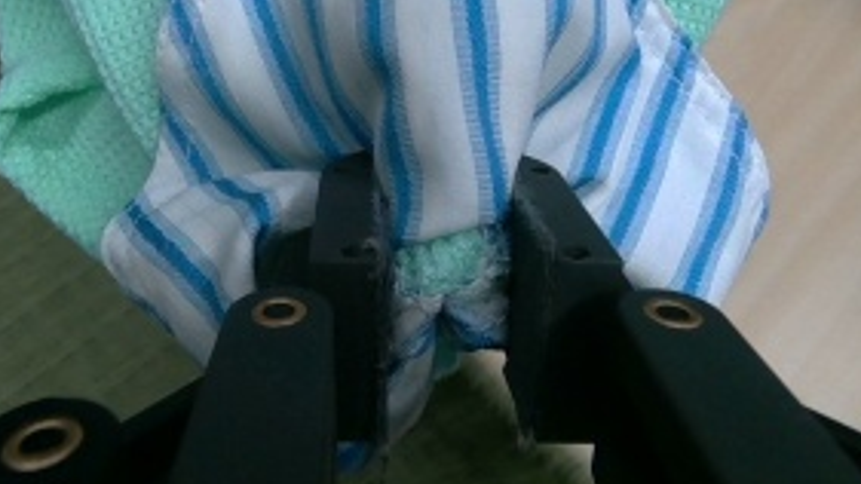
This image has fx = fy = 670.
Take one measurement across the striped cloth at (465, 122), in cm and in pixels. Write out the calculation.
True size ≈ 10.4 cm
Edge pixels: (161, 43), (763, 200)
Size in the image = √((763 − 161)² + (200 − 43)²) = 622 px
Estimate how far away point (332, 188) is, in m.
0.092
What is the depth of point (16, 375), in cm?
27.3
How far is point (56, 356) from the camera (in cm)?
27.7
